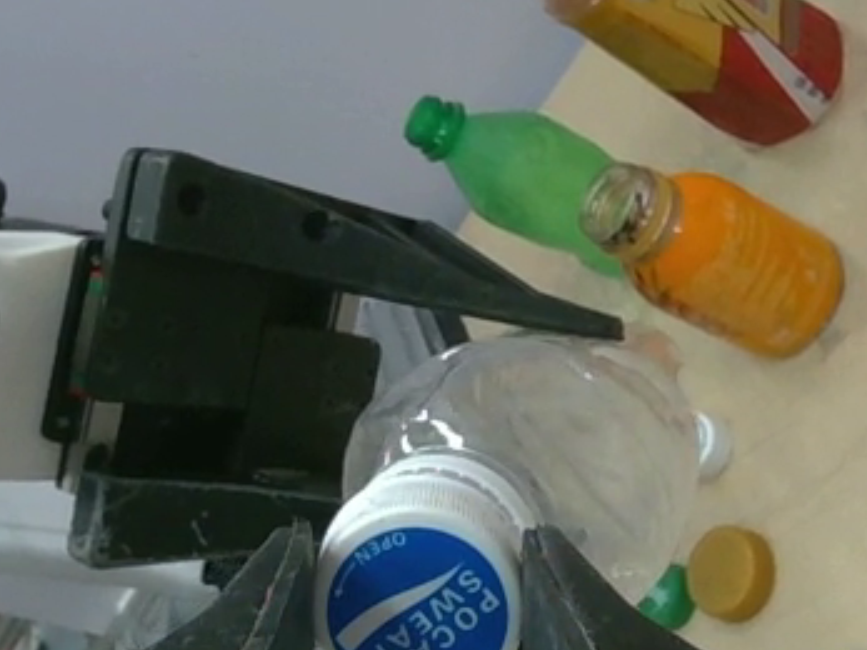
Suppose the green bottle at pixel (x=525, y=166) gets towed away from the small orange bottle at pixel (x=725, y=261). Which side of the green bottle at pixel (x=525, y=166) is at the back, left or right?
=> right
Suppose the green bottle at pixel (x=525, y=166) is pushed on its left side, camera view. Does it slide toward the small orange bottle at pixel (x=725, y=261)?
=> yes
